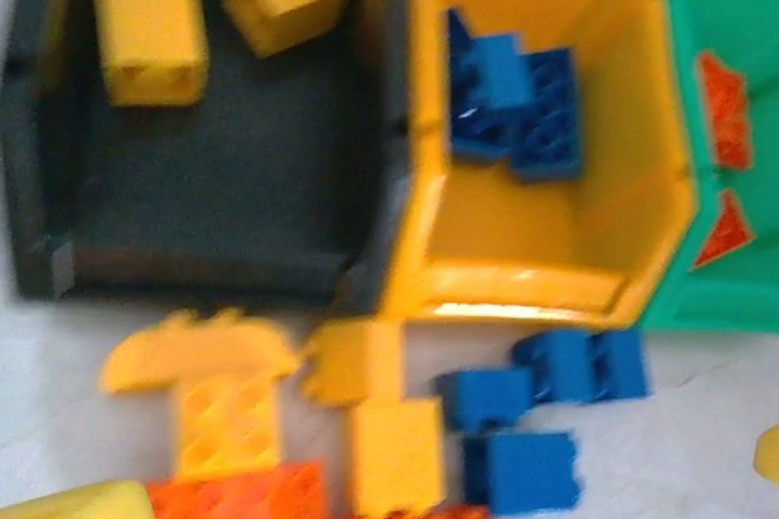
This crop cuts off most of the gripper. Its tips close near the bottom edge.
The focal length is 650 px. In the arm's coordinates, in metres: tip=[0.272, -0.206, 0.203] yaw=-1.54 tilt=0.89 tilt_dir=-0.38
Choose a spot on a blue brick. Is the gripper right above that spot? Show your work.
Blue brick: pixel (516, 472)
Where the gripper would land: (277, 503)
Error right in the picture ≈ 0.089 m
Error up in the picture ≈ 0.011 m
Picture right, in the arm's axes = (cos(yaw), sin(yaw)) = (cos(-1.54), sin(-1.54)) = (0.031, -1.000)
Picture up, in the arm's axes = (-sin(yaw), cos(yaw)) = (1.000, 0.031)
Move = error right × picture right + error up × picture up = 0.089 × (0.031, -1.000) + 0.011 × (1.000, 0.031) = (0.014, -0.089) m
New position = tip + move = (0.272, -0.206) + (0.014, -0.089) = (0.286, -0.295) m
Distance to move = √(0.014² + (-0.089)²) = 0.090 m
Lined up (within 0.02 m)? 0.090 ≥ 0.02, so no
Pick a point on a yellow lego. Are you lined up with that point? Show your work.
Yellow lego: pixel (149, 10)
Where the gripper would land: (277, 503)
Error right in the picture ≈ -0.066 m
Error up in the picture ≈ 0.174 m
Picture right, in the arm's axes = (cos(yaw), sin(yaw)) = (cos(-1.54), sin(-1.54)) = (0.031, -1.000)
Picture up, in the arm's axes = (-sin(yaw), cos(yaw)) = (1.000, 0.031)
Move = error right × picture right + error up × picture up = -0.066 × (0.031, -1.000) + 0.174 × (1.000, 0.031) = (0.172, 0.071) m
New position = tip + move = (0.272, -0.206) + (0.172, 0.071) = (0.444, -0.135) m
Distance to move = √(0.172² + 0.071²) = 0.186 m
Lined up (within 0.02 m)? 0.186 ≥ 0.02, so no
